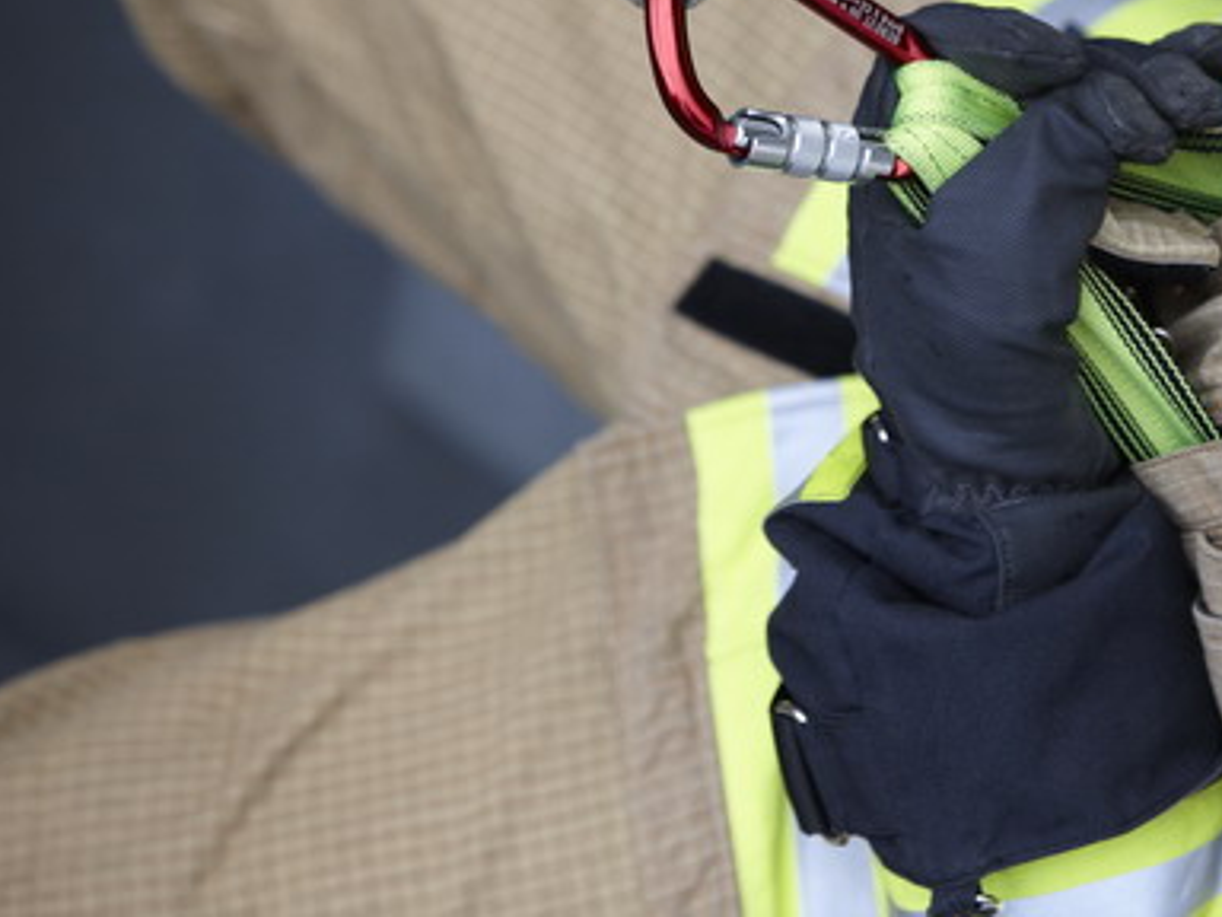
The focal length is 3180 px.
- So how far is the red carabiner at column 774, row 125 from the webbing loop at column 1102, row 304?
(A) 8.9cm
(B) 17.0cm
- (B) 17.0cm
- Measure how far the gloved hand at column 997, row 504 and the point at column 1191, row 695 are from each other.
(A) 22.2cm
(B) 5.5cm
(C) 11.0cm
- (C) 11.0cm
- Estimate the camera's range to the webbing loop at column 1102, row 304.
(A) 115.0cm
(B) 79.1cm
- (A) 115.0cm
- How far is the red carabiner from me, looking through this camera?
(A) 104.0cm
(B) 71.2cm
(C) 151.8cm
- (A) 104.0cm
- What depth does the camera see the gloved hand at column 997, row 504 at?
(A) 112.4cm
(B) 191.7cm
- (A) 112.4cm
- dist the point at column 663, row 565 to the point at column 781, row 342?
(A) 23.5cm
(B) 10.7cm
- (B) 10.7cm
